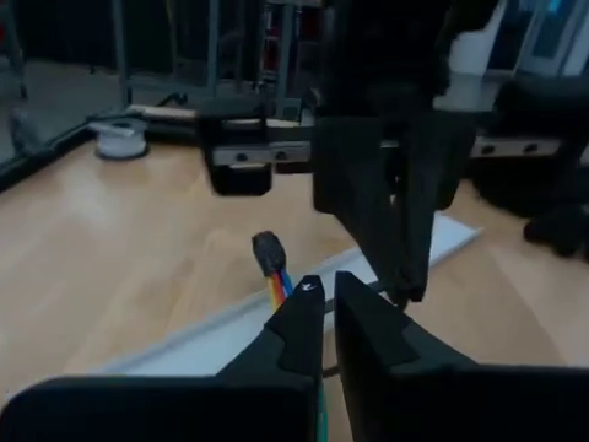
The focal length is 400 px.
The surface at 280,345 or the surface at 43,89: which one is nearer the camera?
surface at 280,345
The surface at 264,131 or the surface at 102,163: which one is nearer the camera?
surface at 264,131
The surface at 401,129 or the surface at 85,22: which one is nearer the camera?
surface at 401,129
